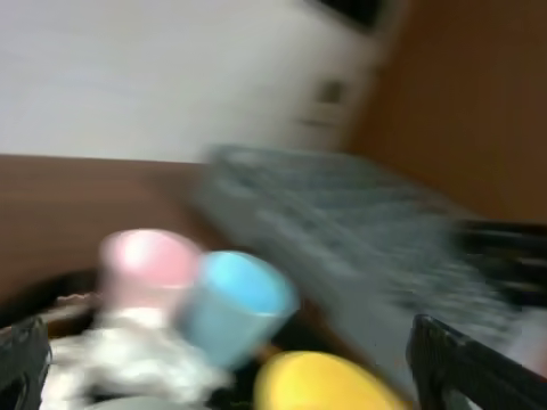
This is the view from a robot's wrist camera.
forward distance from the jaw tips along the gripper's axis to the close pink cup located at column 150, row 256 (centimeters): 21.2
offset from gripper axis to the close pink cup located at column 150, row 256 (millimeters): 73 left, then 118 down
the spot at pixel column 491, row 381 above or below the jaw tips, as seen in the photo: below
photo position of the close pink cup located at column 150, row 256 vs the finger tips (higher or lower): higher
